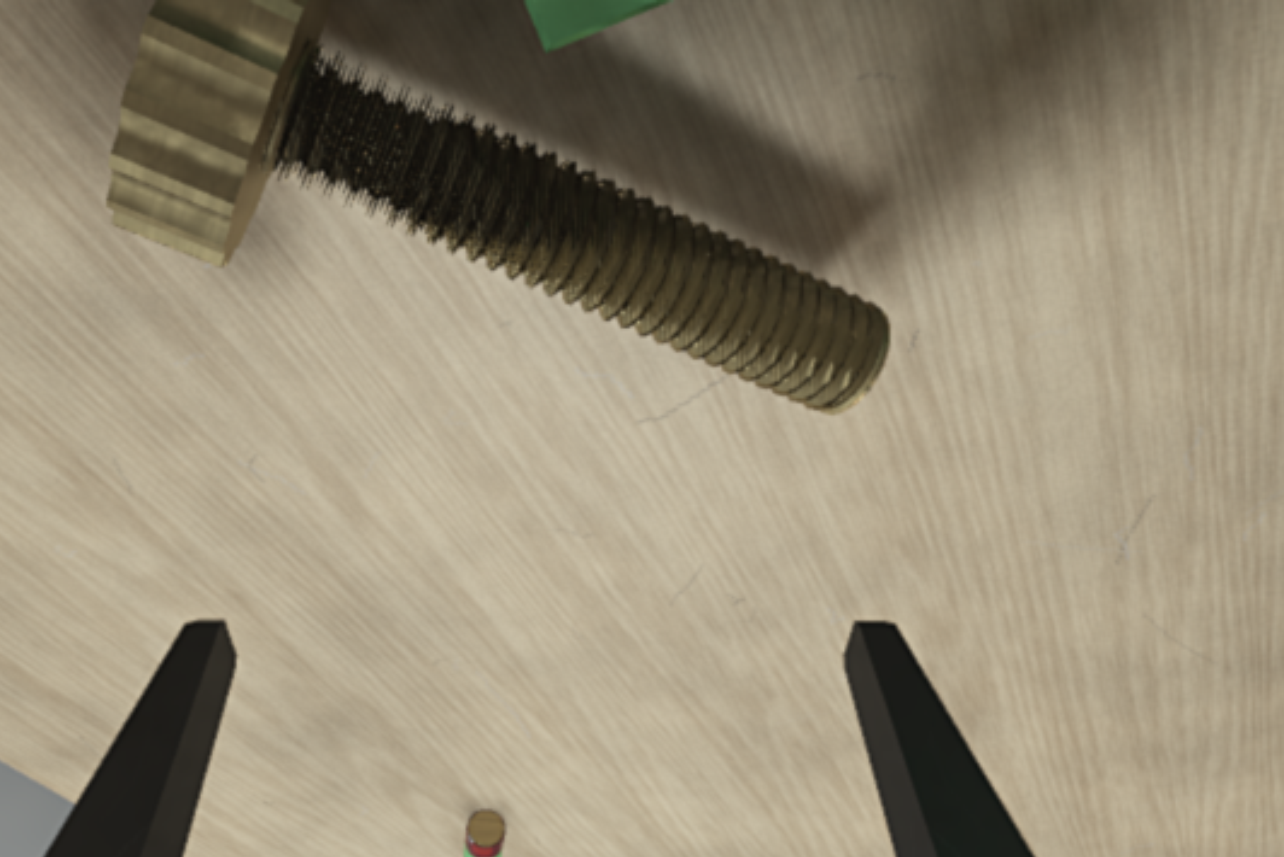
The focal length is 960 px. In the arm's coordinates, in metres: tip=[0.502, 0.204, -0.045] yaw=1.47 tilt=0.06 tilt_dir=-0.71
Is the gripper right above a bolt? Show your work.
Bolt: pixel (462, 199)
Going straight down, the gripper lands at: (550, 367)
Offset right in the image: about -0.009 m
Offset up in the image: about 0.043 m
Image right, in the arm's axes = (cos(yaw), sin(yaw)) = (cos(1.47), sin(1.47)) = (0.101, 0.995)
Image up, in the arm's axes = (-sin(yaw), cos(yaw)) = (-0.995, 0.101)
Move = offset right * image right + offset up * image up = -0.009 * (0.101, 0.995) + 0.043 * (-0.995, 0.101) = (-0.044, -0.005) m
Target = tip + move = (0.502, 0.204) + (-0.044, -0.005) = (0.458, 0.199) m
Distance to move = sqrt((-0.044)^2 + (-0.005)^2) = 0.044 m
Lined up (within 0.02 m)? 0.044 >= 0.02, so no
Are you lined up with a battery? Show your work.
Battery: pixel (483, 841)
Going straight down, the gripper lands at: (550, 367)
Offset right in the image: about -0.017 m
Offset up in the image: about -0.152 m
Image right, in the arm's axes = (cos(yaw), sin(yaw)) = (cos(1.47), sin(1.47)) = (0.101, 0.995)
Image up, in the arm's axes = (-sin(yaw), cos(yaw)) = (-0.995, 0.101)
Move = offset right * image right + offset up * image up = -0.017 * (0.101, 0.995) + (-0.152) * (-0.995, 0.101) = (0.150, -0.032) m
Target = tip + move = (0.502, 0.204) + (0.150, -0.032) = (0.652, 0.172) m
Distance to move = sqrt(0.150^2 + (-0.032)^2) = 0.153 m
Lined up (within 0.02 m)? 0.153 >= 0.02, so no
